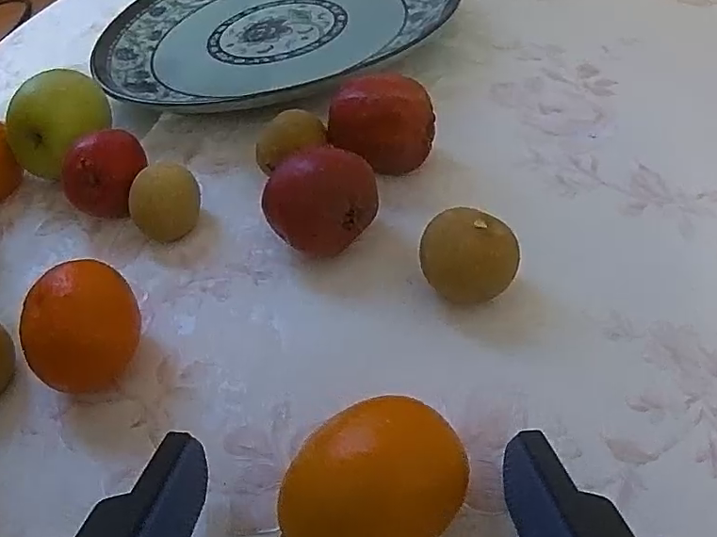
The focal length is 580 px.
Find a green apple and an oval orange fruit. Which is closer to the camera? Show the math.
Green apple: pixel (60, 103), depth ~ 18.7 cm
Oval orange fruit: pixel (374, 485), depth ~ 10.0 cm
Comparison: 10.0 < 18.7
Answer: oval orange fruit
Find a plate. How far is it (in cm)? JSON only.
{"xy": [259, 26], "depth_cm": 25.9}
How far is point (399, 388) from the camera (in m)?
0.141
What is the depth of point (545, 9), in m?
0.250
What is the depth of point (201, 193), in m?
0.192
